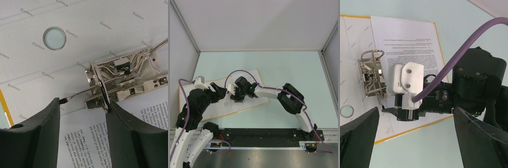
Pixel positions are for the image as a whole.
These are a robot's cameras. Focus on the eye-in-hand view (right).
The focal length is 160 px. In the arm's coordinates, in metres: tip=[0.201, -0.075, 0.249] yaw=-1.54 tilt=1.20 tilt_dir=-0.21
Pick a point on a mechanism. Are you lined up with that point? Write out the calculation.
Mechanism: pixel (371, 75)
Going straight down, the gripper lands at: (361, 122)
Error right in the image ≈ 0.014 m
Error up in the image ≈ 0.112 m
Image right, in the arm's axes = (cos(yaw), sin(yaw)) = (cos(-1.54), sin(-1.54)) = (0.031, -1.000)
Image up, in the arm's axes = (-sin(yaw), cos(yaw)) = (1.000, 0.031)
Move = error right × image right + error up × image up = 0.014 × (0.031, -1.000) + 0.112 × (1.000, 0.031) = (0.112, -0.011) m
Goal = tip + move = (0.201, -0.075) + (0.112, -0.011) = (0.313, -0.086) m
Length of the move = √(0.112² + (-0.011)²) = 0.113 m
Lined up (within 0.02 m)? 0.113 ≥ 0.02, so no
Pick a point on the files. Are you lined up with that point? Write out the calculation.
Files: pixel (408, 41)
Going straight down, the gripper lands at: (361, 122)
Error right in the image ≈ 0.114 m
Error up in the image ≈ 0.235 m
Image right, in the arm's axes = (cos(yaw), sin(yaw)) = (cos(-1.54), sin(-1.54)) = (0.031, -1.000)
Image up, in the arm's axes = (-sin(yaw), cos(yaw)) = (1.000, 0.031)
Move = error right × image right + error up × image up = 0.114 × (0.031, -1.000) + 0.235 × (1.000, 0.031) = (0.239, -0.107) m
Goal = tip + move = (0.201, -0.075) + (0.239, -0.107) = (0.440, -0.182) m
Length of the move = √(0.239² + (-0.107)²) = 0.262 m
Lined up (within 0.02 m)? 0.262 ≥ 0.02, so no
